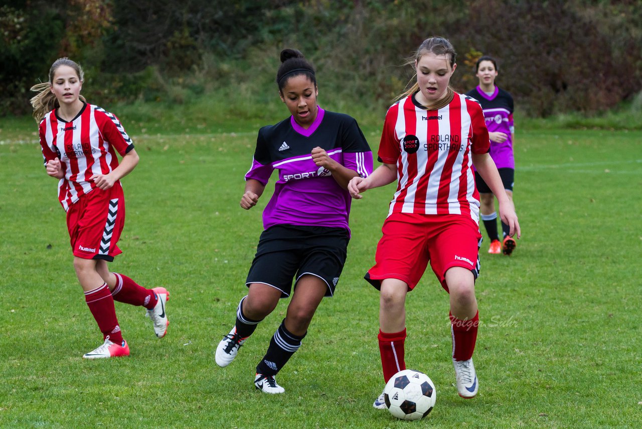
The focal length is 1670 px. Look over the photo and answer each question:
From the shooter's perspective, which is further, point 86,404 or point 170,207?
point 170,207

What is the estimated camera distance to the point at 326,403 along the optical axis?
28.4ft

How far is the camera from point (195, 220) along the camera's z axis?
22.2 m

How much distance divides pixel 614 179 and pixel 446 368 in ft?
71.8

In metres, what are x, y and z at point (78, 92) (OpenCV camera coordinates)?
(-1.57, -0.79, 10.79)

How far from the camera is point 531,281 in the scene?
15203mm

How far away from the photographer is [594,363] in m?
10.1

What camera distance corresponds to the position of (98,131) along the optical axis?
10805 millimetres

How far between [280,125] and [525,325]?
344 cm

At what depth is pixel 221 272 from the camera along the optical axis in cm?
1603

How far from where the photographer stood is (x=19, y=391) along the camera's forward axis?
9016mm

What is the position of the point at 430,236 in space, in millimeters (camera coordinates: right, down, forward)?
(560, 112, 8547)

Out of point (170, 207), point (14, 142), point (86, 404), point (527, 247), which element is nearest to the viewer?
point (86, 404)

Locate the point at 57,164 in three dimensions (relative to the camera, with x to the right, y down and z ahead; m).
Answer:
(-1.68, -0.32, 10.62)

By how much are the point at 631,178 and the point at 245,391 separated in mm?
23353

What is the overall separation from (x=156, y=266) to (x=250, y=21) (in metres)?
56.5

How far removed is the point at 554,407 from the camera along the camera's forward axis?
8492 mm

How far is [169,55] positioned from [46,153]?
59.3m

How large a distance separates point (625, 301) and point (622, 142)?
3450 centimetres

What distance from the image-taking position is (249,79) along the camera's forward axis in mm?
65062

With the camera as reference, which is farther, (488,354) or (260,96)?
(260,96)

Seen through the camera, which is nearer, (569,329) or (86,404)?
(86,404)

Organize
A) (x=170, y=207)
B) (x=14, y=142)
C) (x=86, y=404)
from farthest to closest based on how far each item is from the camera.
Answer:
(x=14, y=142)
(x=170, y=207)
(x=86, y=404)
